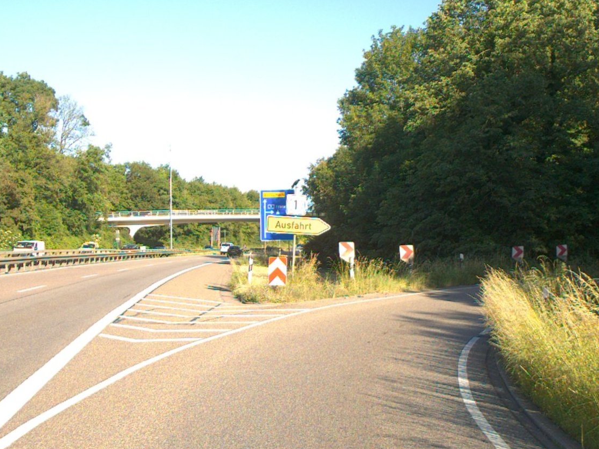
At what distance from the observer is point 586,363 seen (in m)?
7.29

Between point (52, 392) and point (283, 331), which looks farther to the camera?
point (283, 331)

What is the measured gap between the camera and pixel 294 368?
1150cm

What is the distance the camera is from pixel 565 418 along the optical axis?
321 inches

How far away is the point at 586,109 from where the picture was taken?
4511 centimetres

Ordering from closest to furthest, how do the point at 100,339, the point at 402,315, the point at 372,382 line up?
the point at 372,382 < the point at 100,339 < the point at 402,315

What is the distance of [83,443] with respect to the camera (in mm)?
6726

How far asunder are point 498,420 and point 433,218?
1566 inches

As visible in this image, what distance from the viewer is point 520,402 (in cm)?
975

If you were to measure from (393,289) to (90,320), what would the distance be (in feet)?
49.9

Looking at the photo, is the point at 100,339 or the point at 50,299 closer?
the point at 100,339

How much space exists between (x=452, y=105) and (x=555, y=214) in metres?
8.98

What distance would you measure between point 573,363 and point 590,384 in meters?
0.66

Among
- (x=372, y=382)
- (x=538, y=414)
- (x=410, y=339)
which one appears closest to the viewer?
(x=538, y=414)

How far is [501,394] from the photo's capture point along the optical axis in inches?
404

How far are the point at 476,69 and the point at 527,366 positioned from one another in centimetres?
4012

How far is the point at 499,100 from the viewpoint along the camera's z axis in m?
44.6

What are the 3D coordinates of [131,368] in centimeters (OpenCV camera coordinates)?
(-211, 172, 1078)

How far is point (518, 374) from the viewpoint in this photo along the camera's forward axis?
11168 millimetres

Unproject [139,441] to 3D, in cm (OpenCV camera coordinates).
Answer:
(-128, 166, 687)

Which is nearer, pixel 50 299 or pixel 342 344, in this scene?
pixel 342 344

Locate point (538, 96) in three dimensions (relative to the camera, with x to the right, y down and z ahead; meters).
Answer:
(12.08, -6.17, 45.12)

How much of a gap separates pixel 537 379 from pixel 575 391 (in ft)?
6.60
